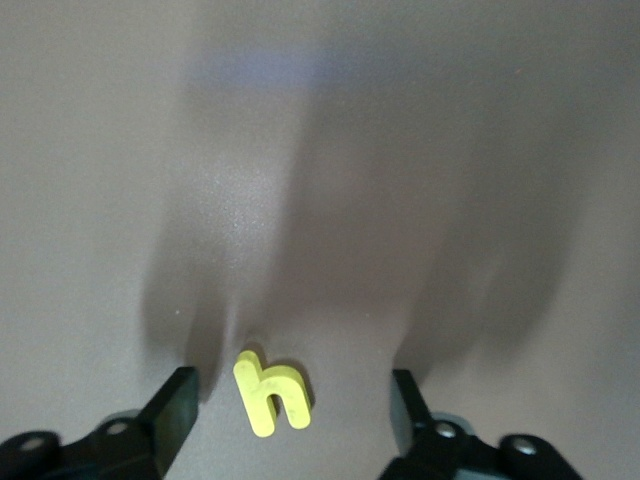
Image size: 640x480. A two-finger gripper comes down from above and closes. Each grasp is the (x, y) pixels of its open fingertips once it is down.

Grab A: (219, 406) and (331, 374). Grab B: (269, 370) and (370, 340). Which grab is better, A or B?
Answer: A

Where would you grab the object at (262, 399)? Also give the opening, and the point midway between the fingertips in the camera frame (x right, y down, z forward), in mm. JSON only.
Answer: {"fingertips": [[228, 410], [322, 376]], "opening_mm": 41, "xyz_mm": [-19, 60, 152]}

